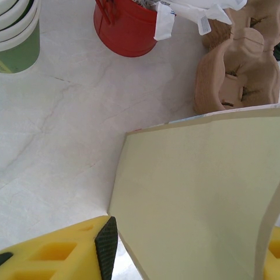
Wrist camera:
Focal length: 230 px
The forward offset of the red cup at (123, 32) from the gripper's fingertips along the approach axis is 8.4 inches.
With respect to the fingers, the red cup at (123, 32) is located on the left.
